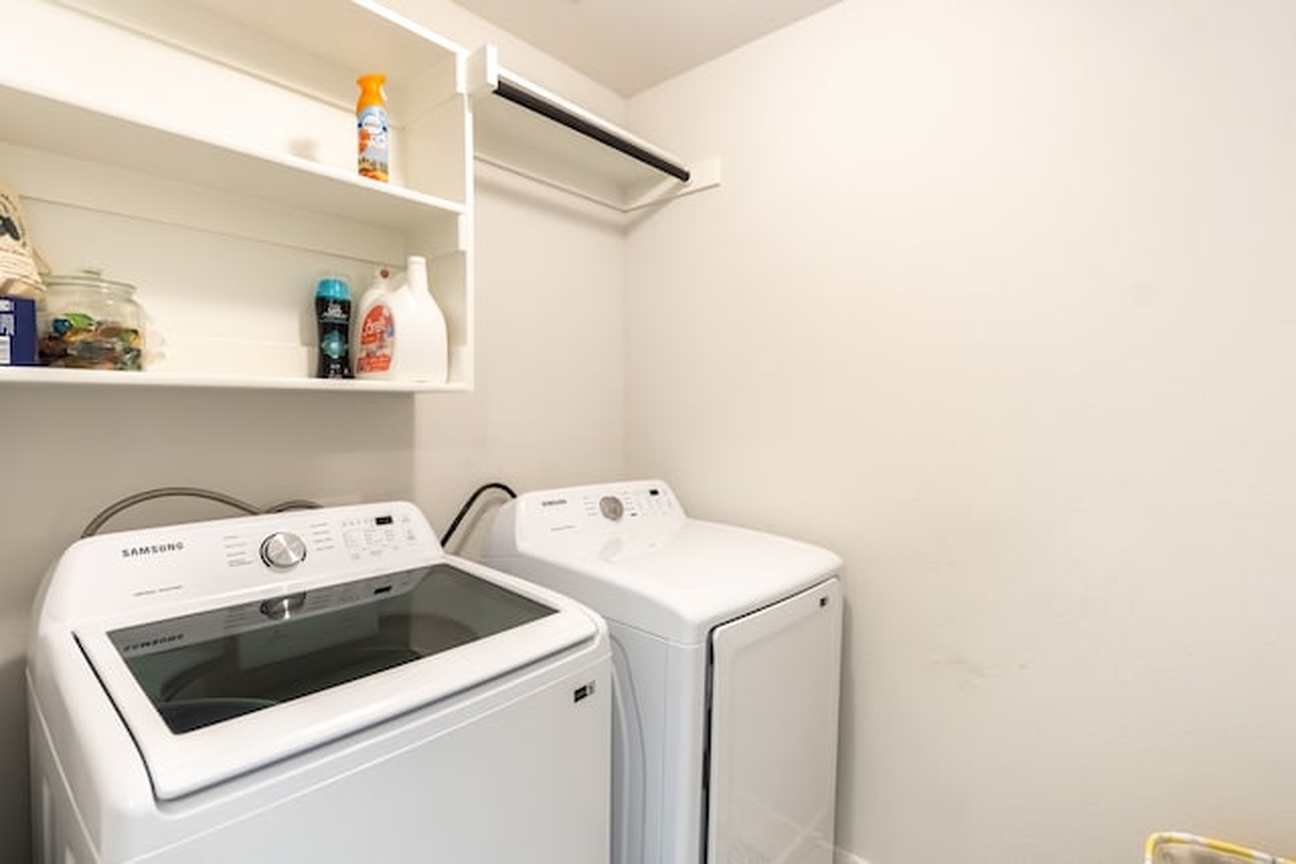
Check whether the glass jar with lid measures more than 0.3 metres from side to side.
=> no
Which sits further from the lens, the orange detergent bottle at (373, 126) or the metal hanging rod at (563, 114)?
=> the metal hanging rod
Any idea how wide the white detergent jug at (401, 330) is?
=> ~0.18 metres
Report the depth value at the white detergent jug at (401, 330).
=> ~1.49 metres
From this photo, how wide is the orange detergent bottle at (373, 126)?
=> ~0.06 metres
